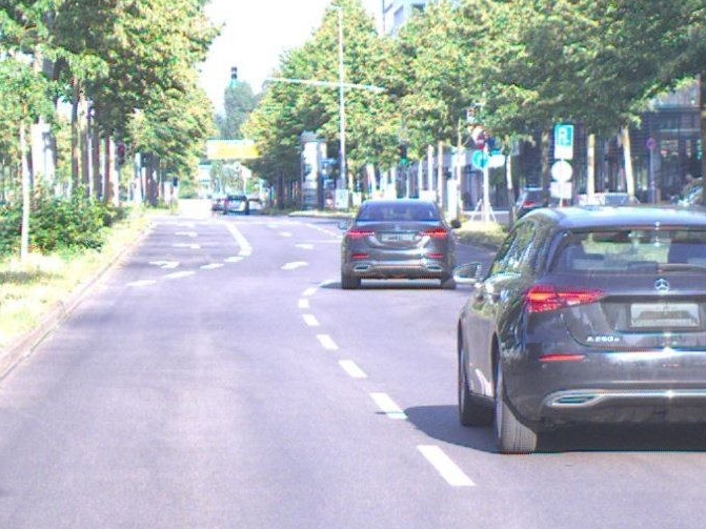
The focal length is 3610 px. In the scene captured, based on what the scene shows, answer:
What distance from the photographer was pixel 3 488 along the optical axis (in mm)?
19258

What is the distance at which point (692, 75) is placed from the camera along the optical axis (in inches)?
2359

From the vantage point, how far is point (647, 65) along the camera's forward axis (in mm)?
60602

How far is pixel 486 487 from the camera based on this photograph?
19287 millimetres

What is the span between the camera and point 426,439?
910 inches

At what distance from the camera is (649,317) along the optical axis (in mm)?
19839

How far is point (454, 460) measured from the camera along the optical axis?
21.0 m
